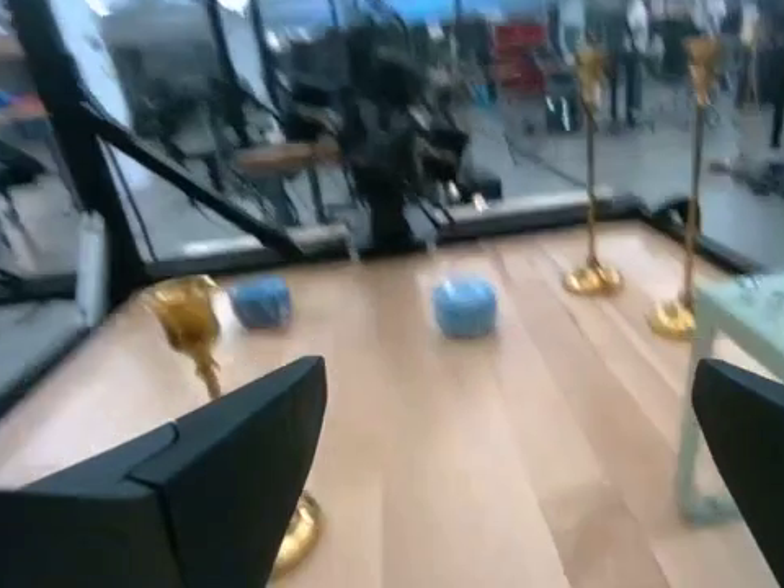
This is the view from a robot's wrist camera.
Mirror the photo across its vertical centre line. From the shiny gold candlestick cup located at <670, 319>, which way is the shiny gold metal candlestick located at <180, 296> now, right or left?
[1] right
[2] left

1

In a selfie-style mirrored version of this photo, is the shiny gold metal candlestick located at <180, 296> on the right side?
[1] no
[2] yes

2

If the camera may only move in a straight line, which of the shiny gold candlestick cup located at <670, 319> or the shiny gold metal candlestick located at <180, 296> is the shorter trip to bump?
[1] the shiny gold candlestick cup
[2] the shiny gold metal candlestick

2

